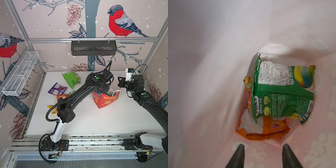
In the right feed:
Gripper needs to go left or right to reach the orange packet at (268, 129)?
right
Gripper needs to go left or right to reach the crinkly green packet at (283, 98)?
right
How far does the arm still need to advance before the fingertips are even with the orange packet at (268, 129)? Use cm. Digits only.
11.2
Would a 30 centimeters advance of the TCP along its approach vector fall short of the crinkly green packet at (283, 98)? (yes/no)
No
